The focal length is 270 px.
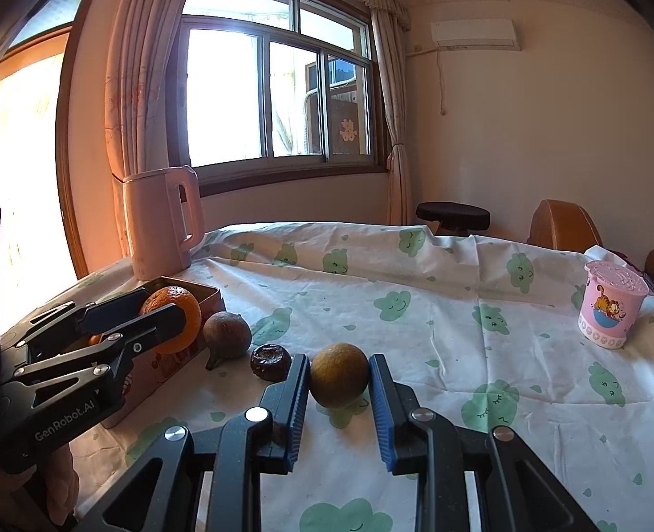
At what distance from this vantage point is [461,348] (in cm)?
23.9

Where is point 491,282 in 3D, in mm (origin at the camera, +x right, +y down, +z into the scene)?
(230, 18, 332)

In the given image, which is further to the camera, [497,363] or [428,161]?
[428,161]

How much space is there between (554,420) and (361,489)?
0.540 ft

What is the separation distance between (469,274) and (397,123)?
2.179 m

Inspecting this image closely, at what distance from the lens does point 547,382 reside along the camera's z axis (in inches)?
6.79

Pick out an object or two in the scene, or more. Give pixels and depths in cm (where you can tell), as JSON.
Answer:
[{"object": "worktop", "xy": [444, 296], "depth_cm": 33.6}, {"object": "tin", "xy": [200, 296]}, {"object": "large orange", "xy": [192, 321], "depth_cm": 15.4}, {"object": "dark ribbed fruit", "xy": [270, 361], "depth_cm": 21.9}, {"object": "yellowish-brown fruit", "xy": [340, 374], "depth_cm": 10.2}]

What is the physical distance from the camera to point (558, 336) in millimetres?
229

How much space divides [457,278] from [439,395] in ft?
0.680

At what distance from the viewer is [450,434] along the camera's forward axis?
59 millimetres

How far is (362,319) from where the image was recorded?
0.308 metres

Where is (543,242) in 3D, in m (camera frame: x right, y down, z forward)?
(1.123, -0.152, 1.093)

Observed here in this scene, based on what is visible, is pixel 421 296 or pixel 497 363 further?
pixel 421 296

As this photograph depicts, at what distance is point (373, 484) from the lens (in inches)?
4.95

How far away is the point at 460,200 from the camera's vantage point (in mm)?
2270

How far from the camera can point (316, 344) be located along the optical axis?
267 millimetres

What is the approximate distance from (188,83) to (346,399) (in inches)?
62.04

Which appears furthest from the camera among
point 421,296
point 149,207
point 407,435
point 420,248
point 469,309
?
point 149,207
